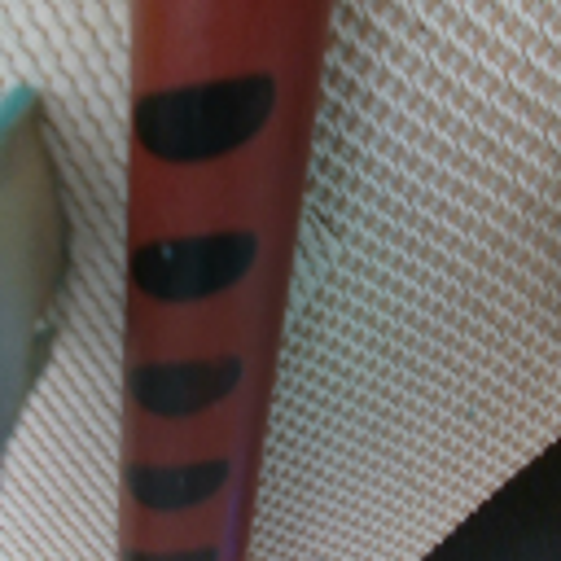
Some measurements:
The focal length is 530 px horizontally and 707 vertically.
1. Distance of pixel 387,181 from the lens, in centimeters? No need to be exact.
6 cm from the camera.
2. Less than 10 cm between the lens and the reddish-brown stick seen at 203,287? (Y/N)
Y.
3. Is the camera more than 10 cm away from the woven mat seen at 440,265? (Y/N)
N.
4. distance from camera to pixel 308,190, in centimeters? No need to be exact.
The camera is 7 cm from pixel 308,190.
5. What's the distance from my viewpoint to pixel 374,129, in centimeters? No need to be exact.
Its depth is about 6 cm.
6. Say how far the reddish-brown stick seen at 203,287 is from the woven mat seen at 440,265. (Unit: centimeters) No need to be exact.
Somewhere around 3 cm.
